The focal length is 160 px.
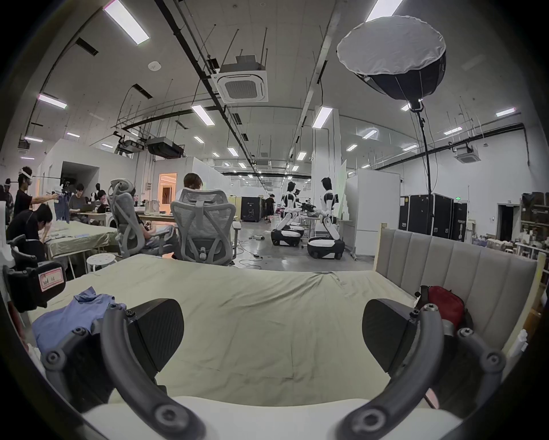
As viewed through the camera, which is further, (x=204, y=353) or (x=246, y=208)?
(x=246, y=208)

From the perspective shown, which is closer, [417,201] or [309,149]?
[417,201]

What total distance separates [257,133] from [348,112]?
4.378m

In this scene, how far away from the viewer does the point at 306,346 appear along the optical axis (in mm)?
427

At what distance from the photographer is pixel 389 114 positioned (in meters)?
4.360

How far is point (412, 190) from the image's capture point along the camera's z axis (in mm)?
5412

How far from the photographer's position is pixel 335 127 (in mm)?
5437

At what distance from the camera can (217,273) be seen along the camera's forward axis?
97.0 cm

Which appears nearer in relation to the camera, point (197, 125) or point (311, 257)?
point (311, 257)

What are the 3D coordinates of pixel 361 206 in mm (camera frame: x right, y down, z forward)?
(1671, -272, 2833)

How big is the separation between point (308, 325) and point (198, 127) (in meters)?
8.338

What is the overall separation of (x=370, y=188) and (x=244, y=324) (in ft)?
10.348

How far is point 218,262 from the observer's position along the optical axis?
1326 mm

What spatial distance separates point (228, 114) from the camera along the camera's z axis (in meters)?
4.447

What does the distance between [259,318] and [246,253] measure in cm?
258.5

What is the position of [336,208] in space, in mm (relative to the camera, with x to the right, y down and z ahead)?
(1351, -258, 3365)

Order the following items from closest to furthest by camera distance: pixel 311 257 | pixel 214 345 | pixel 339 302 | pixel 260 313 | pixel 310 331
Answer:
pixel 214 345
pixel 310 331
pixel 260 313
pixel 339 302
pixel 311 257

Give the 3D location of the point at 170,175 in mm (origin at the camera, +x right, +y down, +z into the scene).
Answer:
(-4792, -2065, 6347)

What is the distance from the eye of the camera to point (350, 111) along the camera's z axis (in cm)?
502.6

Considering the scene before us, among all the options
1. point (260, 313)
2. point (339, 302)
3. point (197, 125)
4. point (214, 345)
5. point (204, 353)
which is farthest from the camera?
point (197, 125)

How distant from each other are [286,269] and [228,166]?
6.981 metres

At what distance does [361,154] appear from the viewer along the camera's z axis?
7.201 metres

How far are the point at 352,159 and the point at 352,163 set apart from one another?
0.573 ft
